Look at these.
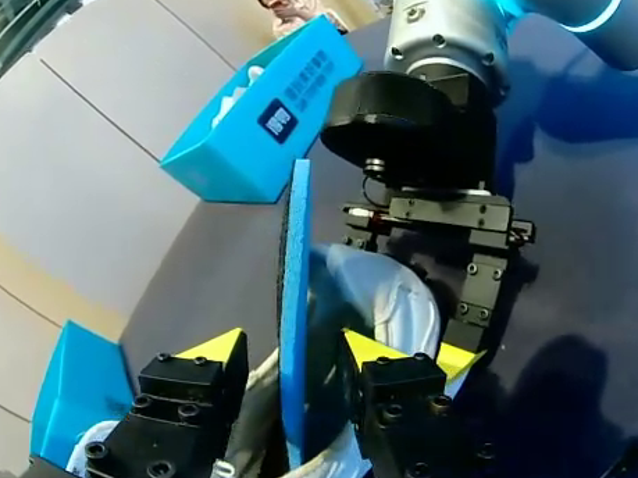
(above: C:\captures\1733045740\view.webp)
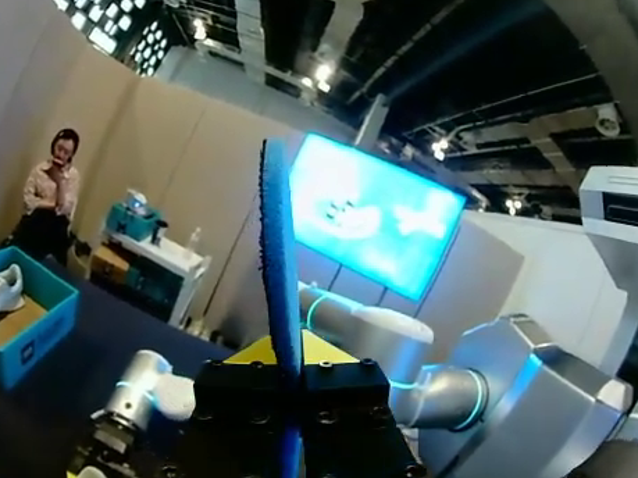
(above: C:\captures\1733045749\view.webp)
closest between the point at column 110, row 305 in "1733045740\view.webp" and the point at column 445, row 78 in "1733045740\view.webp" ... the point at column 445, row 78 in "1733045740\view.webp"
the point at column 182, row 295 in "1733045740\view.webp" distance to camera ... 0.457 meters
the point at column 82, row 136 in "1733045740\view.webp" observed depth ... 1.041 meters
